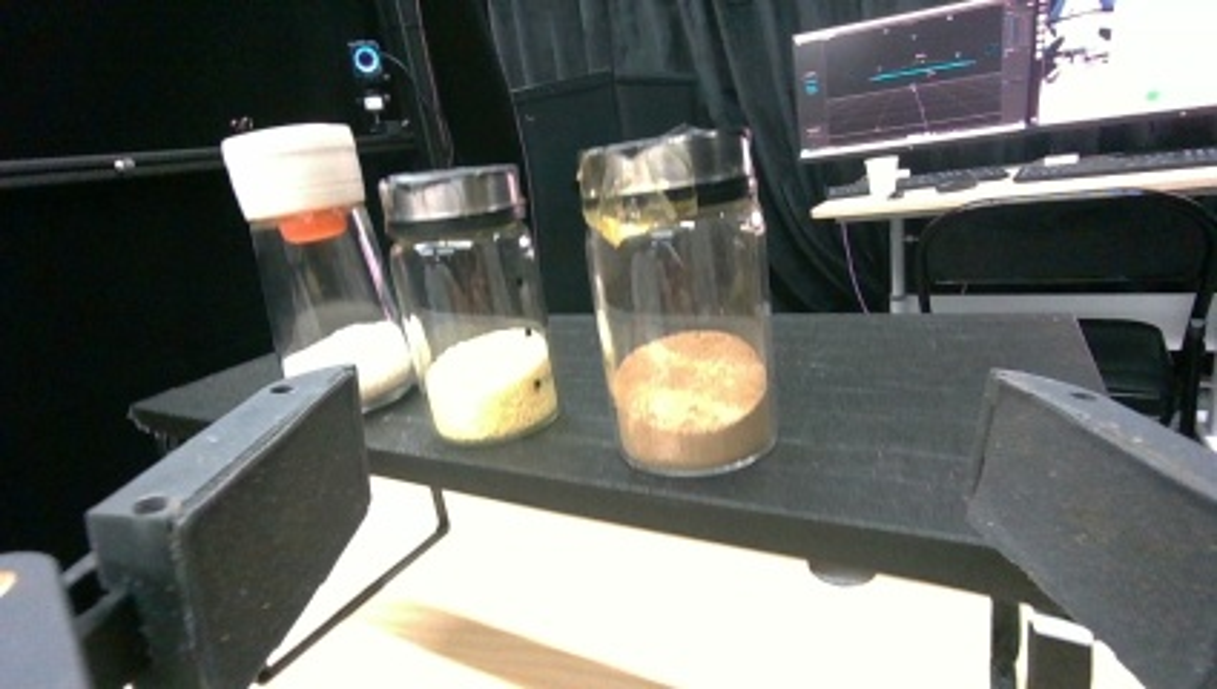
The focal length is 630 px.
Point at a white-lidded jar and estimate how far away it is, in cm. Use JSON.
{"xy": [294, 165], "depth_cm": 27.3}
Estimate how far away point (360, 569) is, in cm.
56.0
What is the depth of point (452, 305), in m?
0.236
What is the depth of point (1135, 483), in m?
0.066
